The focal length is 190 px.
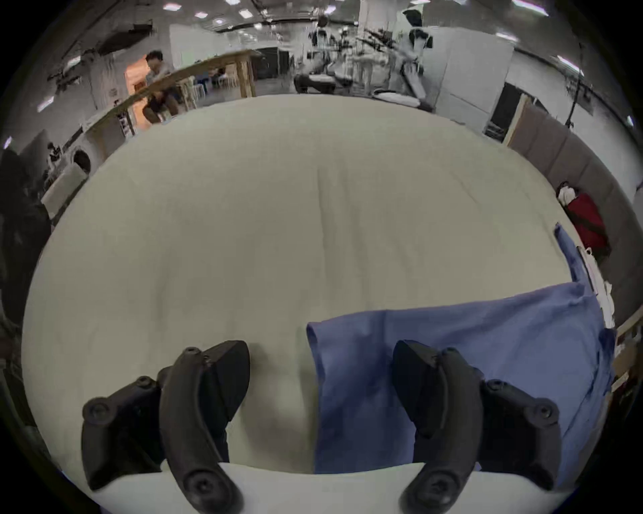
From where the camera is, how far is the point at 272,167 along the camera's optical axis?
19.6cm

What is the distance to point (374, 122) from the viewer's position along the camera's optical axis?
0.32m

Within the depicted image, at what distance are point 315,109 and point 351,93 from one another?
355.3cm

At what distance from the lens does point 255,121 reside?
303mm

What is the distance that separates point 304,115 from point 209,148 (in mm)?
207

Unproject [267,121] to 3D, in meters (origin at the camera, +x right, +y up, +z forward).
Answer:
(-0.104, 0.260, 0.295)

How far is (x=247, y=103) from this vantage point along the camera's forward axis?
0.44 m

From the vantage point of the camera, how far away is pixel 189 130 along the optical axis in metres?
0.32

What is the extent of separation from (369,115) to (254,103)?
1.176 ft

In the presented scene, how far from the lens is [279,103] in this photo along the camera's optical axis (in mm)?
407

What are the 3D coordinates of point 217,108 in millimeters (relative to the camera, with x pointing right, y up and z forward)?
(-353, 505, 446)

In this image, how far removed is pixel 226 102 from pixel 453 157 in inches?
29.93

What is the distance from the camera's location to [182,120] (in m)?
0.41

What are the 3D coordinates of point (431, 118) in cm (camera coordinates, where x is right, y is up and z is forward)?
(38.5, 48.9, 47.5)

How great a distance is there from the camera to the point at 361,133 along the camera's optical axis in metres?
0.27

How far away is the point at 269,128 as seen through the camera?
271 mm

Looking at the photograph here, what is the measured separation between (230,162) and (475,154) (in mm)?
503

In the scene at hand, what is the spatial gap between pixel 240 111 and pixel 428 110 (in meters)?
2.23
